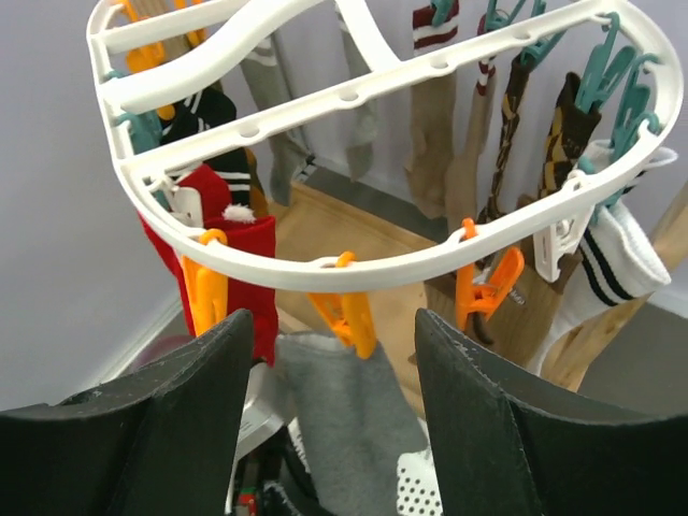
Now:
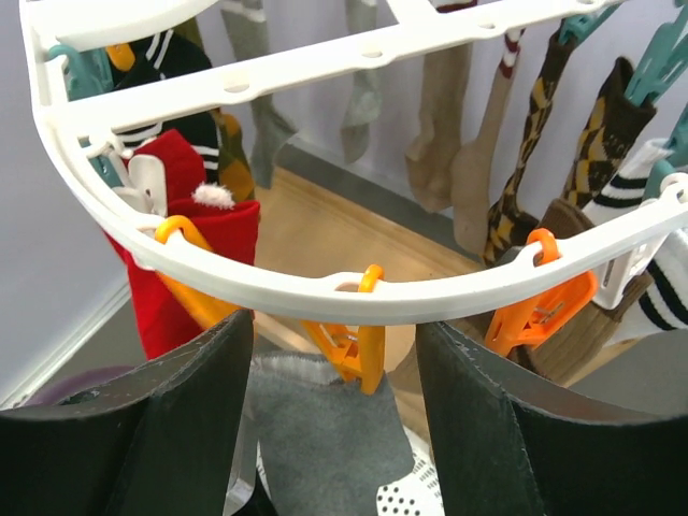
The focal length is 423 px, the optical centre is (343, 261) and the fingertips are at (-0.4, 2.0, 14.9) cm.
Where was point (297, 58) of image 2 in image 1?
[292, 107]
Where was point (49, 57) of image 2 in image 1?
[118, 122]
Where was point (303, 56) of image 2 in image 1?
[297, 105]
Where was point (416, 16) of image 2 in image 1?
[385, 65]
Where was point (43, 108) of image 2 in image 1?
[119, 160]
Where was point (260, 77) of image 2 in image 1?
[267, 124]
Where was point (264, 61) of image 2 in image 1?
[270, 112]
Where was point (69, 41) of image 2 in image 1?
[129, 107]
